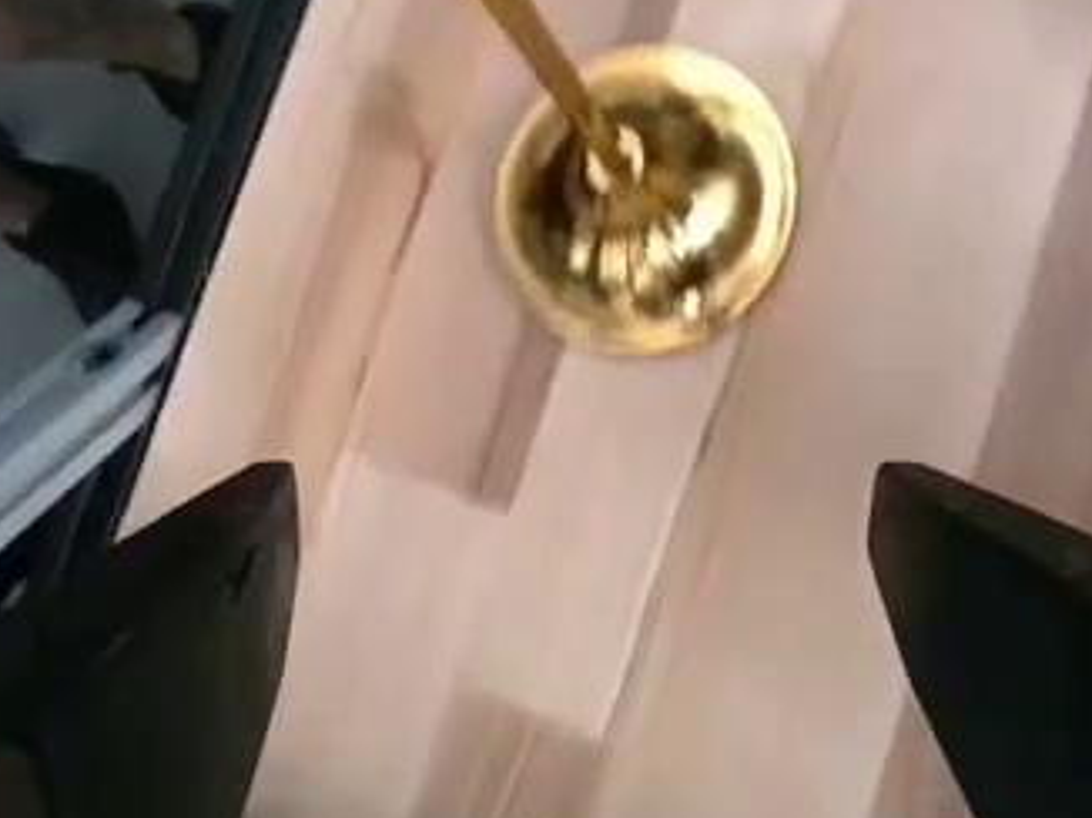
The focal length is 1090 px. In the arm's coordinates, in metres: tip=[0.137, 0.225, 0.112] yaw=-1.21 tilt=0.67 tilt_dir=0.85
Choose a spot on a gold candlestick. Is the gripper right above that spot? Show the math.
Gold candlestick: pixel (688, 192)
Where the gripper would land: (777, 535)
Gap right in the picture ≈ -0.014 m
Gap up in the picture ≈ 0.074 m
Picture right, in the arm's axes = (cos(yaw), sin(yaw)) = (cos(-1.21), sin(-1.21)) = (0.353, -0.936)
Picture up, in the arm's axes = (-sin(yaw), cos(yaw)) = (0.936, 0.353)
Move = gap right · picture right + gap up · picture up = -0.014 · (0.353, -0.936) + 0.074 · (0.936, 0.353) = (0.064, 0.039) m
Target = tip + move = (0.137, 0.225) + (0.064, 0.039) = (0.201, 0.264) m
Length of the move = √(0.064² + 0.039²) = 0.075 m
Lined up (within 0.02 m)? 0.075 ≥ 0.02, so no
